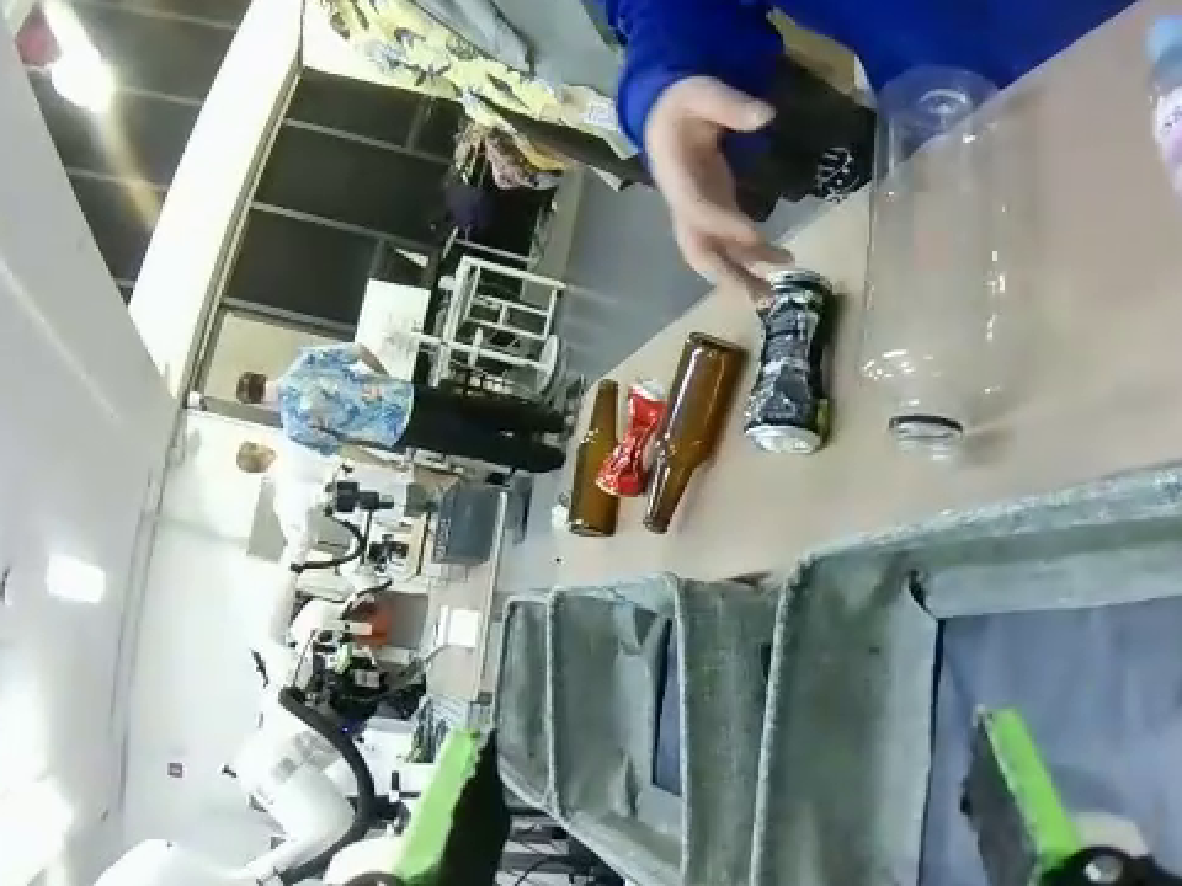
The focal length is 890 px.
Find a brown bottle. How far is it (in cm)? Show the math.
Location: (707, 363)
Edges: (656, 529), (719, 340)
Size in pixels = sqrt((719 - 656)^2 + (529 - 340)^2) = 199 px
Real size: about 19.1 cm
Depth = focal length * real size / size in pixels = 890 * 19.1 / 199 = 85.4 cm
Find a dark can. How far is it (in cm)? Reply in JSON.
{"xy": [791, 407], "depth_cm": 62.7}
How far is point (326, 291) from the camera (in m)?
5.072
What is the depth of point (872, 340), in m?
0.616
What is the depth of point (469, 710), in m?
2.518
